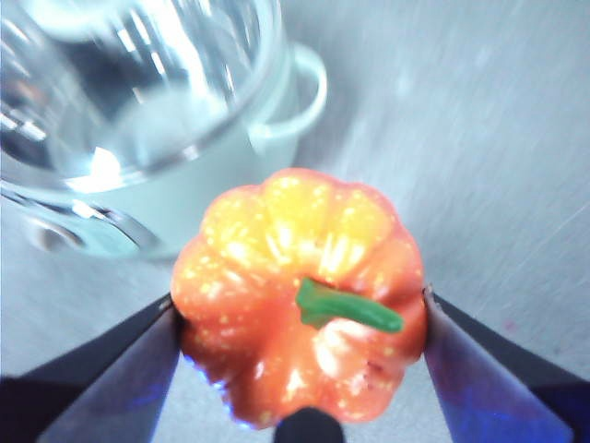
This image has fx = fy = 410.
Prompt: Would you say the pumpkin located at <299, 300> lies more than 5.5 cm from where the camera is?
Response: yes

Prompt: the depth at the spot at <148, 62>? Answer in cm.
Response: Around 38.2 cm.

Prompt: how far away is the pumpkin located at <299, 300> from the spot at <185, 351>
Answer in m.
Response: Approximately 0.035 m.

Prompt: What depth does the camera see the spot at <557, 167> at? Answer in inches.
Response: 15.1 in from the camera.

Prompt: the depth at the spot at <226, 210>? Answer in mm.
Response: Approximately 109 mm.

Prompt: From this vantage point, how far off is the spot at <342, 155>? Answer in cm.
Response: That's 40.1 cm.

